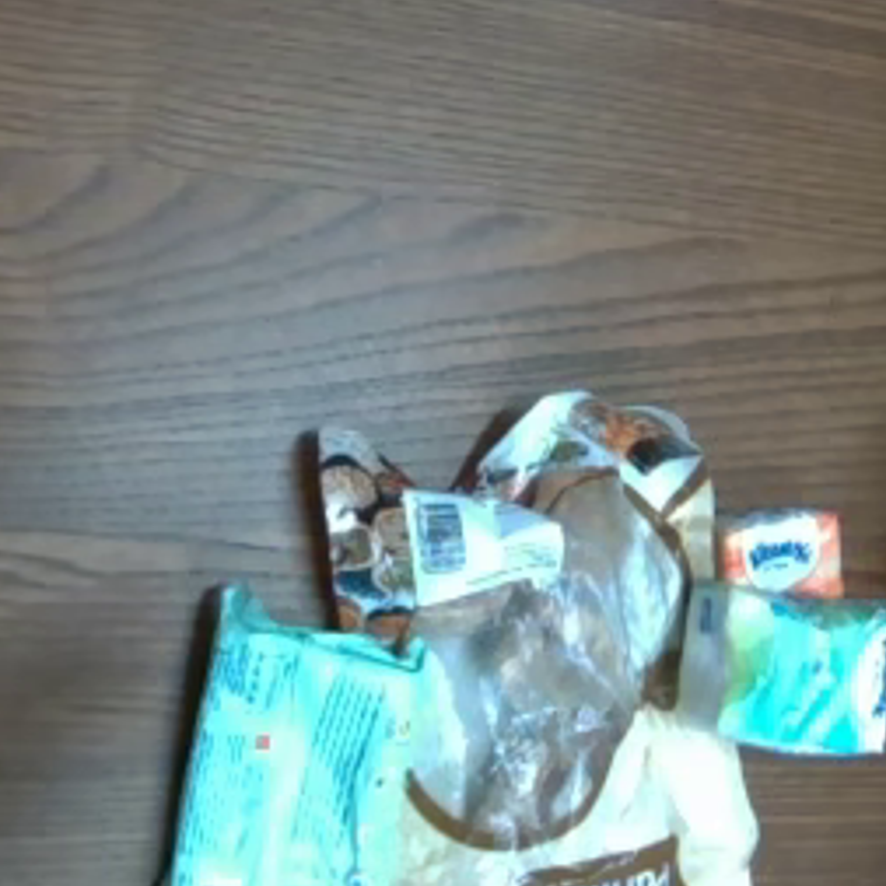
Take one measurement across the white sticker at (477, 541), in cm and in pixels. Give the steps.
Physical span ≈ 4.9 cm
Opposite edges: (412, 549), (559, 532)
Span in pixels = √((559 − 412)² + (549 − 532)²) = 148 px
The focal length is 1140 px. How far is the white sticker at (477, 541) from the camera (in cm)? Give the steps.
Distance from the camera = focal length × physical span / span in pixels = 1140 × 4.9 / 148 = 37.7 cm
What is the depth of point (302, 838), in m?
0.364
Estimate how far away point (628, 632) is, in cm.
39.5
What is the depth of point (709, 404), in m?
0.435
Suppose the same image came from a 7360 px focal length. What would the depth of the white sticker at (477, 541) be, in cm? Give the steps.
Distance from the camera = focal length × physical span / span in pixels = 7360 × 4.9 / 148 = 243.7 cm
